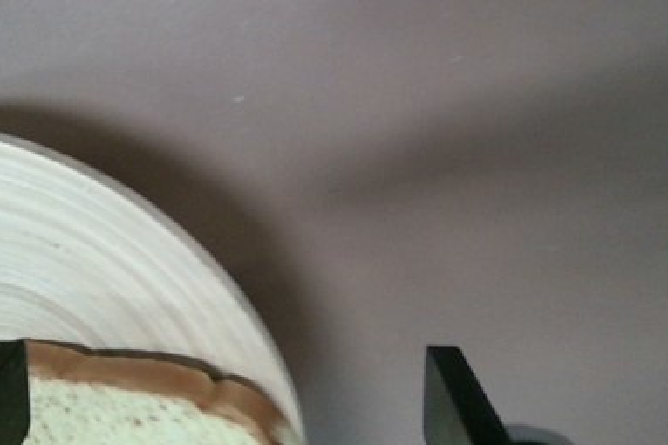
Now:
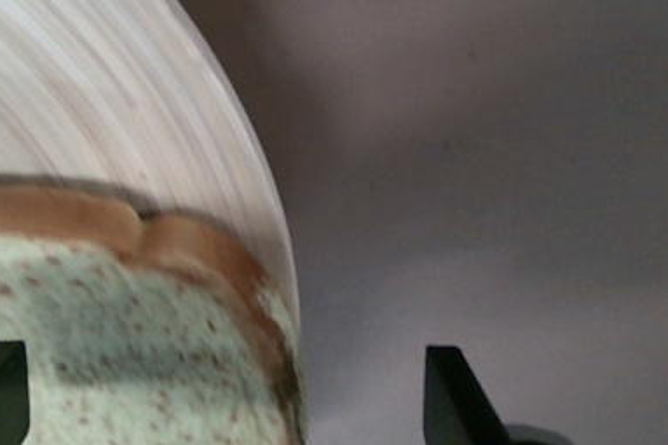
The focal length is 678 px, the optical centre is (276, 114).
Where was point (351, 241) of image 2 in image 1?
[349, 390]
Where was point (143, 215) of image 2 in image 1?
[214, 378]
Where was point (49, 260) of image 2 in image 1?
[161, 407]
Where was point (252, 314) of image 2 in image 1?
[269, 442]
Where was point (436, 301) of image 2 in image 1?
[411, 431]
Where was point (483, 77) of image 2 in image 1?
[420, 290]
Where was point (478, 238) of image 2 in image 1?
hidden
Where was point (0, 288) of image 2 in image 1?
[135, 421]
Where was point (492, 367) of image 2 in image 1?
out of view
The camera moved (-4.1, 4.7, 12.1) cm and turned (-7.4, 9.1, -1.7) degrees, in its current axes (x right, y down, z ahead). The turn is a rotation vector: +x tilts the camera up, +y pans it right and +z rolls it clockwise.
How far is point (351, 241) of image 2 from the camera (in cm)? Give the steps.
Same point in image 1: (349, 390)
Lens distortion: small
With the camera's turn undone = (349, 390) rotated by (7.4, -9.1, 1.7) degrees = (233, 292)
Parallax in x = 233 − 351 = -118 px
Pixels from centre = 233 − 276 = -43 px
Depth = (focal length × move right − pixels from centre × move ahead) ÷ parallax = (678 × (-4.1) − (-43) × 12.1) ÷ (-118) = (-2779.8 − (-520.3)) ÷ (-118) = -2259.5 ÷ (-118) = 19.1 cm
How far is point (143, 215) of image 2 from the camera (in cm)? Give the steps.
Same point in image 1: (214, 378)
Lens distortion: small
With the camera's turn undone = (214, 378) rotated by (7.4, -9.1, 1.7) degrees = (101, 284)
Parallax in y = 284 − 215 = 69 px
Pixels from centre = 284 − 114 = 170 px
Depth = (focal length × move down − pixels from centre × move ahead) ÷ parallax = (678 × 4.7 − 170 × 12.1) ÷ 69 = (3186.6 − 2057) ÷ 69 = 1129.6 ÷ 69 = 16.4 cm
